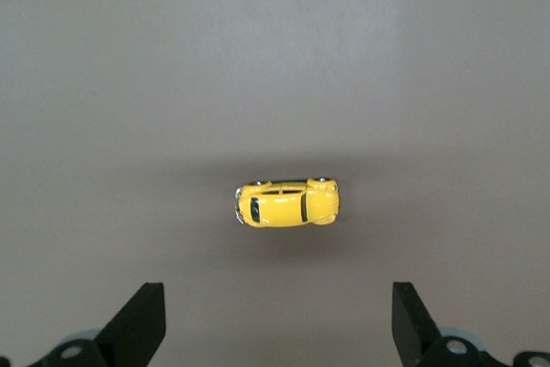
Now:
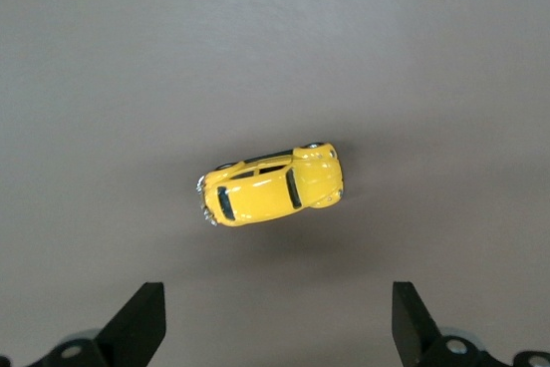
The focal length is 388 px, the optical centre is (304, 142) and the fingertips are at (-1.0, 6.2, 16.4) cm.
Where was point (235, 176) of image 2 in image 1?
[265, 191]
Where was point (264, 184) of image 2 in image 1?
[283, 201]
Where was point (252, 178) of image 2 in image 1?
[277, 195]
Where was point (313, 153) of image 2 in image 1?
[321, 185]
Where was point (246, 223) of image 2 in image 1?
[265, 226]
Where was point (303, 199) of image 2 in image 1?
[309, 216]
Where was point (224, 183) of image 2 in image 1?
[256, 196]
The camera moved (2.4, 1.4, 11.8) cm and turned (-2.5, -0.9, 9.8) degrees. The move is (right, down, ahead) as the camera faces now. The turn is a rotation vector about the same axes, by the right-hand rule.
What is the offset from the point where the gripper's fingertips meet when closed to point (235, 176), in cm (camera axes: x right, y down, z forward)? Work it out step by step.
In image 1: (265, 191)
Lens distortion: small
Corrected for the turn = (265, 191) rotated by (2.5, 0.9, -9.8) degrees = (279, 179)
Disparity in x = 279 - 235 = 44 px
Pixels from centre = 279 - 304 = -25 px
Depth = (focal length * move right - pixels from centre * move ahead) / disparity = (388 * 2.4 - (-25) * 11.8) / 44 = (931.2 - (-295)) / 44 = 1226.2 / 44 = 27.9 cm
Right of the camera = (x - centre x) * depth / focal length = (235 - 304) * 27.9 / 388 = -5.0 cm
Down from the camera = (y - centre y) * depth / focal length = (176 - 142) * 27.9 / 388 = 2.4 cm
From the fingertips = (right, down, depth) - fingertips = (-5.0, 2.4, 27.9) - (-1.0, 6.2, 16.4) = (-4.0, -3.8, 11.5) cm
Between the fingers? no
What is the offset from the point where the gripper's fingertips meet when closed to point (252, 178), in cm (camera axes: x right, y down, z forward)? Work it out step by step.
In image 1: (277, 195)
Lens distortion: small
Corrected for the turn = (277, 195) rotated by (2.5, 0.9, -9.8) degrees = (291, 181)
Disparity in x = 291 - 252 = 39 px
Pixels from centre = 291 - 304 = -13 px
Depth = (focal length * move right - pixels from centre * move ahead) / disparity = (388 * 2.4 - (-13) * 11.8) / 39 = (931.2 - (-153.4)) / 39 = 1084.6 / 39 = 27.8 cm
Right of the camera = (x - centre x) * depth / focal length = (252 - 304) * 27.8 / 388 = -3.7 cm
Down from the camera = (y - centre y) * depth / focal length = (178 - 142) * 27.8 / 388 = 2.6 cm
From the fingertips = (right, down, depth) - fingertips = (-3.7, 2.6, 27.8) - (-1.0, 6.2, 16.4) = (-2.7, -3.6, 11.4) cm
Between the fingers? no
